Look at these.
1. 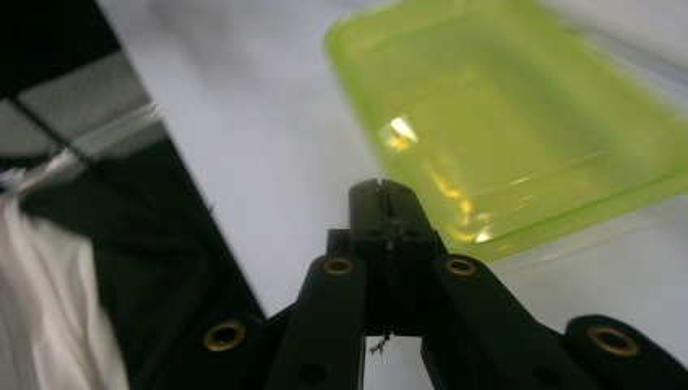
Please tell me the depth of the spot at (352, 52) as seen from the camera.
About 252 mm
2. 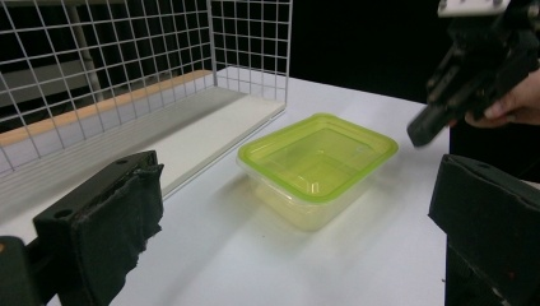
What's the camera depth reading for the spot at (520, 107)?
About 284 mm
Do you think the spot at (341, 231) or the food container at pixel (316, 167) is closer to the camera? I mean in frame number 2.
The spot at (341, 231)
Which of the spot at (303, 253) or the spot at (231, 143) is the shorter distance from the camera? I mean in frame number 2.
The spot at (303, 253)
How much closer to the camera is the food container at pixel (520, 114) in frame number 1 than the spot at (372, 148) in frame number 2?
98 mm
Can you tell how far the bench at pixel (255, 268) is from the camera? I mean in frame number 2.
About 219 mm
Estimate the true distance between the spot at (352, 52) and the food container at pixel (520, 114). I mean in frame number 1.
About 121 mm
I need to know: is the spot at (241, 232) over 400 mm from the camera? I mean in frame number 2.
No
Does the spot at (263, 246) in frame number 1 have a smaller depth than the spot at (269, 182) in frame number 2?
Yes
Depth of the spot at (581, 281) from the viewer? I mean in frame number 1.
About 151 mm
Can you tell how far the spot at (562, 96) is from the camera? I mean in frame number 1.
About 206 mm
